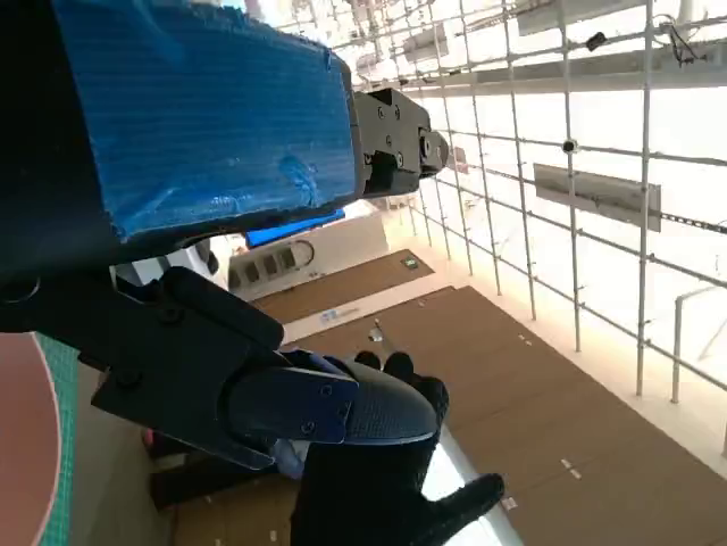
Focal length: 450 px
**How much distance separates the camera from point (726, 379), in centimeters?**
Approx. 270 centimeters.

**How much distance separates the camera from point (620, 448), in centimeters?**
Approx. 237 centimeters.

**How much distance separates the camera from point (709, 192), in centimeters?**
Approx. 253 centimeters.

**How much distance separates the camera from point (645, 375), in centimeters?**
Approx. 304 centimeters.

